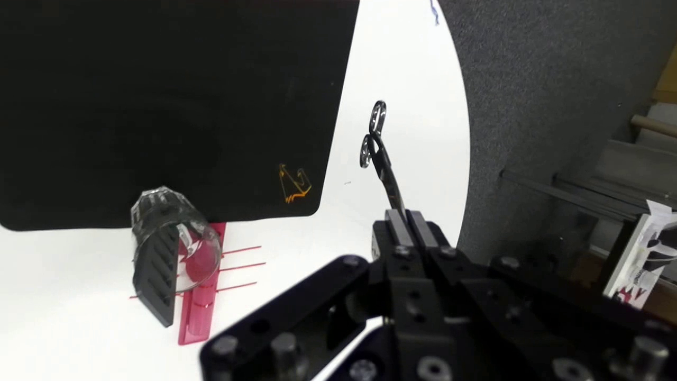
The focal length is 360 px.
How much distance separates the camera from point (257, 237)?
0.524 m

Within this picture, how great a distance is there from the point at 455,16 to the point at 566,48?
94.6 centimetres

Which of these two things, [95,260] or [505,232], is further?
[505,232]

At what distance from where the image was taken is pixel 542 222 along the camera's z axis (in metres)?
2.650

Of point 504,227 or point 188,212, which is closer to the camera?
point 188,212

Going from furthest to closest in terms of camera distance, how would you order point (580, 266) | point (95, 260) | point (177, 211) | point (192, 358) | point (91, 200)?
point (580, 266) → point (192, 358) → point (95, 260) → point (91, 200) → point (177, 211)

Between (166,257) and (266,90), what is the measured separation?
0.746ft

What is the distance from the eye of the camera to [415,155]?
0.638 metres

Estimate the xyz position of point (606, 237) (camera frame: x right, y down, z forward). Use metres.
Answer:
(2.365, 0.408, 3.130)

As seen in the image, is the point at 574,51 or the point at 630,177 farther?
the point at 630,177

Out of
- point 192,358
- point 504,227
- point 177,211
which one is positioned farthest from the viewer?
point 504,227

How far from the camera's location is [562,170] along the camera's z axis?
99.44 inches

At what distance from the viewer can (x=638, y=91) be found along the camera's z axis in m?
2.716

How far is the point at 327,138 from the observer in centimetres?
52.5

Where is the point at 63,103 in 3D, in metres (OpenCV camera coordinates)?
(-0.259, -0.083, 0.348)

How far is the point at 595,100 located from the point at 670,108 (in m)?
0.986

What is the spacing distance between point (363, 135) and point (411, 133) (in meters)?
0.101

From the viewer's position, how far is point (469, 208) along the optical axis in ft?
6.876

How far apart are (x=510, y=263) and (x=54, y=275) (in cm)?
46.6

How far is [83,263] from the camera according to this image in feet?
1.348

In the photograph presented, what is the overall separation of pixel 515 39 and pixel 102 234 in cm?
196.9

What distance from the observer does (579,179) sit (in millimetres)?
2711

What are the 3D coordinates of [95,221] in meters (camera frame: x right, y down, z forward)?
(-0.262, 0.035, 0.401)
